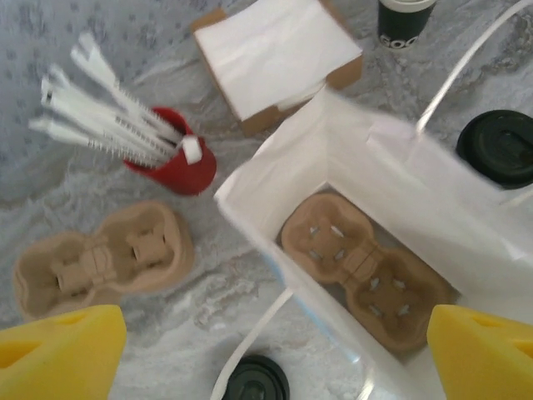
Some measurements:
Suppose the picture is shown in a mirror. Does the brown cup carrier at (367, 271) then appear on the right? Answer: no
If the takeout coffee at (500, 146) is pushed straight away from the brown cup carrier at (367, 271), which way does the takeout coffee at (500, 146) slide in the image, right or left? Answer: right
